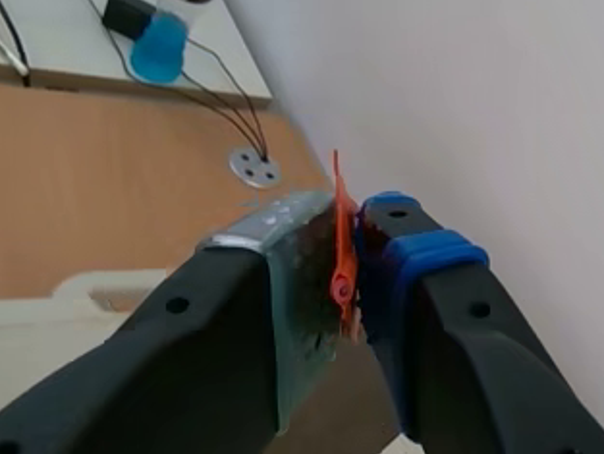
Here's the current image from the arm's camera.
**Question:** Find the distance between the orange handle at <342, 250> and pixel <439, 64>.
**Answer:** around 79.0 centimeters

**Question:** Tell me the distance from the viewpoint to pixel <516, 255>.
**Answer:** around 79.2 centimeters

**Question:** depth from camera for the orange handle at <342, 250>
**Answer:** around 12.6 centimeters

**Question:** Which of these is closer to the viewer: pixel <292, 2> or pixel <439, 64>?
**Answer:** pixel <439, 64>

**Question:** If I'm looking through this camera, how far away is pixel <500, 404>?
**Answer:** around 7.1 centimeters

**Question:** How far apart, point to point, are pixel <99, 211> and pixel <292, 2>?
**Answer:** around 46.3 centimeters

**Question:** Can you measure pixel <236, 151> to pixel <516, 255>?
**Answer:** around 41.7 centimeters

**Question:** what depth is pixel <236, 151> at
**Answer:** around 103.2 centimeters

